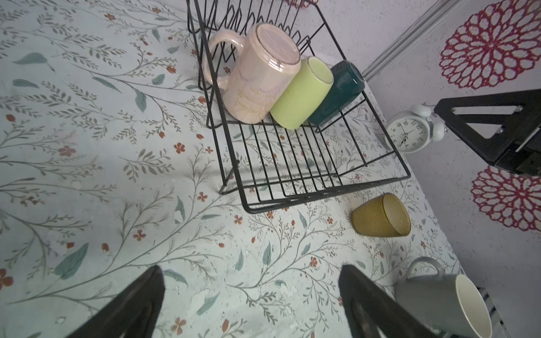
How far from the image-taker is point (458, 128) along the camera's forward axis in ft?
0.777

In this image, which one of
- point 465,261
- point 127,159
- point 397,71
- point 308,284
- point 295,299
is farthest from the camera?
point 397,71

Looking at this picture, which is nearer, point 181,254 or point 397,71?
point 181,254

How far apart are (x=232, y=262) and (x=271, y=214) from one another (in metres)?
0.095

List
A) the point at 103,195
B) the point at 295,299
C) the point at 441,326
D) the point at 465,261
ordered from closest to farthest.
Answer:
1. the point at 103,195
2. the point at 295,299
3. the point at 441,326
4. the point at 465,261

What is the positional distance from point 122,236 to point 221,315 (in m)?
0.148

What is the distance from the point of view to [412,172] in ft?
2.162

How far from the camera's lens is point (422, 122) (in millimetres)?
548

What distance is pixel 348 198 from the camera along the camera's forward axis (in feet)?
1.441

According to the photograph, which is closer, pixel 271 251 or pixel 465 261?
pixel 271 251

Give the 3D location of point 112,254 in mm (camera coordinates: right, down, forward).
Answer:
(-174, 88, 194)

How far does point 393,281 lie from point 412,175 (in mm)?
368

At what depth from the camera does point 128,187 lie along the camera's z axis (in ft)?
0.739

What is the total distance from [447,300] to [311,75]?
1.283ft

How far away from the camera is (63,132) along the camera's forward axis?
210 mm

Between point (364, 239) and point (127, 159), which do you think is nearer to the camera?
point (127, 159)

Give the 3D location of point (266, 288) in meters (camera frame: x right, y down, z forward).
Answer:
(-0.008, 0.157, 0.268)

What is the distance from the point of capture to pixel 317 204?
1.254ft

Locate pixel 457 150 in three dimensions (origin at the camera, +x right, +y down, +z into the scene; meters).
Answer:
(0.560, -0.054, 0.626)

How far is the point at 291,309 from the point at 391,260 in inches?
10.88

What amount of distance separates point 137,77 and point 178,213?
0.218 metres

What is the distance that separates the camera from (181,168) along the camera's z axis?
0.886 ft

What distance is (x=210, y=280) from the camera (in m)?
0.236
